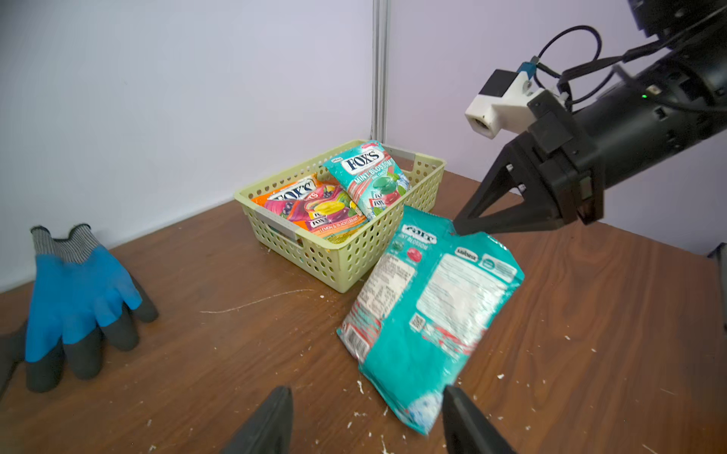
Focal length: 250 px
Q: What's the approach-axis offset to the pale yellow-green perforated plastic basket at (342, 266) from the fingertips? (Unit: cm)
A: 20.1
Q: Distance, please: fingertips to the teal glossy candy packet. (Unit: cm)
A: 15.1
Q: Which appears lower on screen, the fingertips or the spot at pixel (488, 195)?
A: the fingertips
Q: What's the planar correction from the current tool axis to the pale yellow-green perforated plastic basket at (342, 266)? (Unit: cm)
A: left: 2.6, then down: 7.1
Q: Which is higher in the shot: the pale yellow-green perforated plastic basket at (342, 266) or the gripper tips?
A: the pale yellow-green perforated plastic basket at (342, 266)
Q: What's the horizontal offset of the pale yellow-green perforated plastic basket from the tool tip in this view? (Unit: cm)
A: left: 2.6
